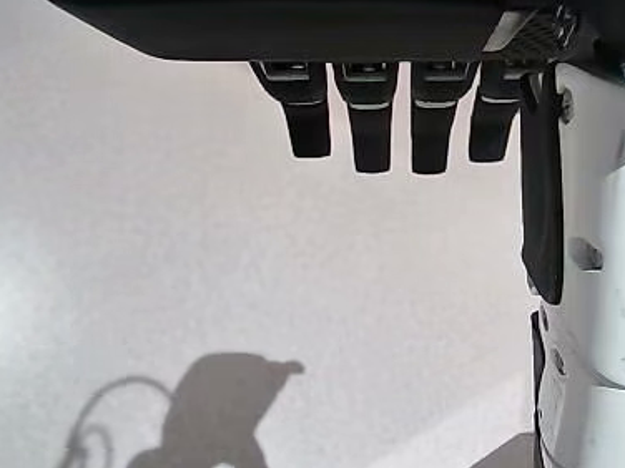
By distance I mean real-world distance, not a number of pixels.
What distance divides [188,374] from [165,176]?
236mm

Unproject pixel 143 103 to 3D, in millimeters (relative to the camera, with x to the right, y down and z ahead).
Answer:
(-209, -166, 723)

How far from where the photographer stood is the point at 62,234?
653 millimetres

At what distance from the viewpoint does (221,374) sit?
610mm

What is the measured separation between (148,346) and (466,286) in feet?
1.21

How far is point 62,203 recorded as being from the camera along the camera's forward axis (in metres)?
0.67

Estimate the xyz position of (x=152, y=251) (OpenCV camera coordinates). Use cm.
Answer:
(-17.7, 1.8, 65.6)

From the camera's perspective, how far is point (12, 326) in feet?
2.01

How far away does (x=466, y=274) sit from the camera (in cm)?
67.5

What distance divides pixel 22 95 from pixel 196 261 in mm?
296

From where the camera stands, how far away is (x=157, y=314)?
0.63m

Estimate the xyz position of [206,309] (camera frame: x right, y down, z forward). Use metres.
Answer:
(-0.113, 0.083, 0.636)

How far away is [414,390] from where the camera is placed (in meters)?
0.61

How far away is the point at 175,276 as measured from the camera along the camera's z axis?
0.65 m

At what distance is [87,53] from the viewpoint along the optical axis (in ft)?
2.44

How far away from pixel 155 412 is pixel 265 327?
0.13m

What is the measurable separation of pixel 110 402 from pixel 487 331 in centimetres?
41.4

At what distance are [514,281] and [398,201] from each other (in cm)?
18.7
